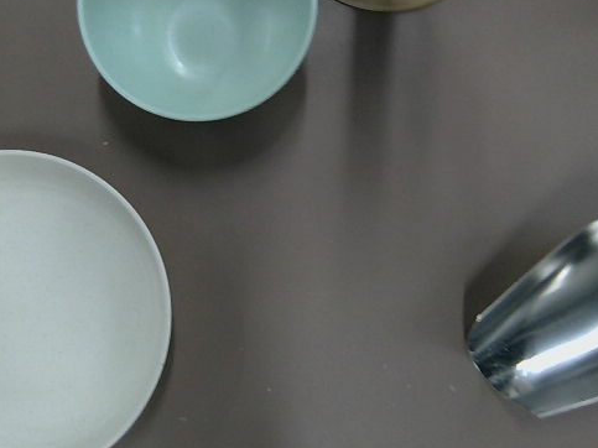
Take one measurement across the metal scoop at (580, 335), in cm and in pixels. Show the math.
Physical size ≈ 9.6 cm
Opposite edges: (560, 244), (596, 402)
Size in the image = sqrt((596 - 560)^2 + (402 - 244)^2) = 162 px
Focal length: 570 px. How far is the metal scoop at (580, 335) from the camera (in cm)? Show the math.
Depth = focal length * physical size / size in the image = 570 * 9.6 / 162 = 33.8 cm
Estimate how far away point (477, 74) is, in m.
0.370
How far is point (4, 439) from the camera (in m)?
0.363
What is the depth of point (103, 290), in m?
0.368
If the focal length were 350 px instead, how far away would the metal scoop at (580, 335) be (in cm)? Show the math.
Depth = focal length * physical size / size in the image = 350 * 9.6 / 162 = 20.7 cm
